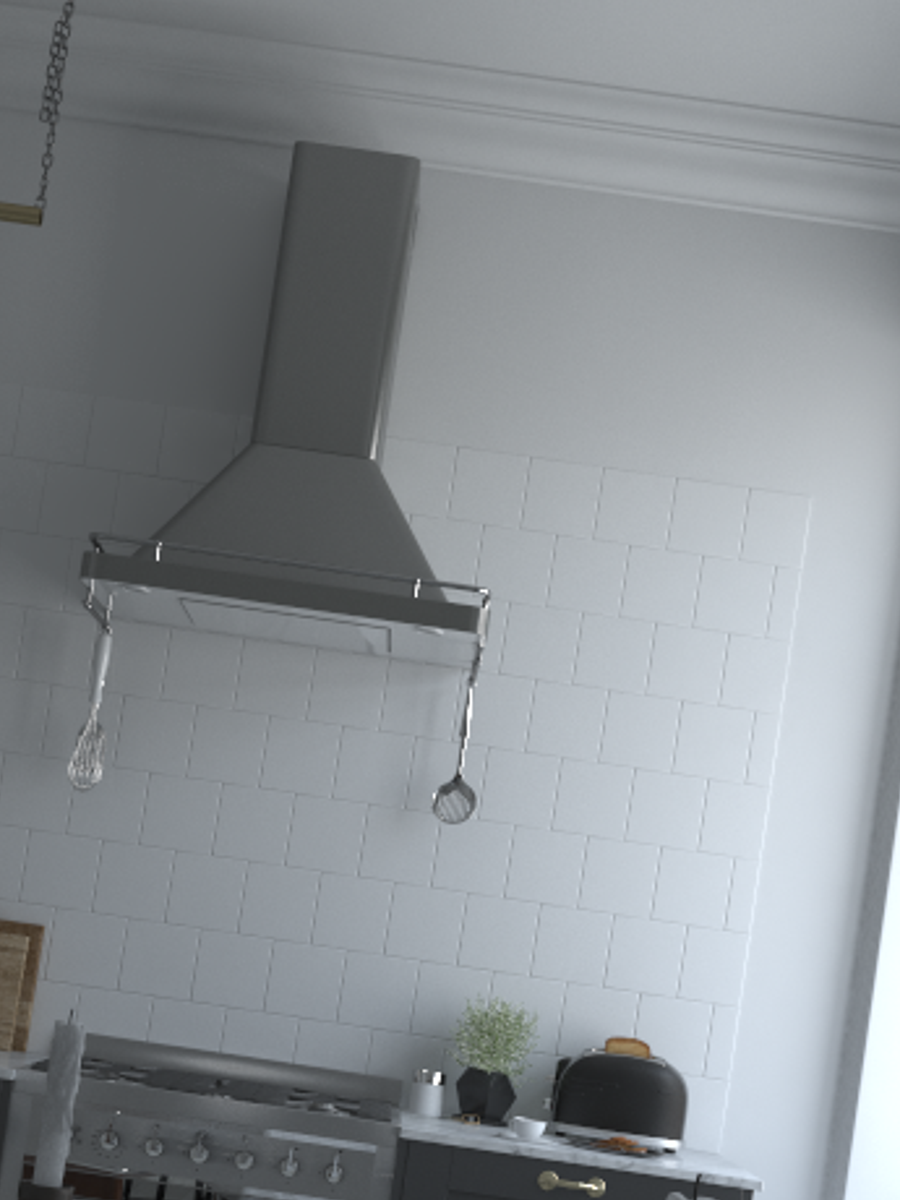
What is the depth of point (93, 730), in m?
5.160
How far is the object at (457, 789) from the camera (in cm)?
514.5
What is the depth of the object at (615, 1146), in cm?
480.7
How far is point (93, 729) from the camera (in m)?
5.102
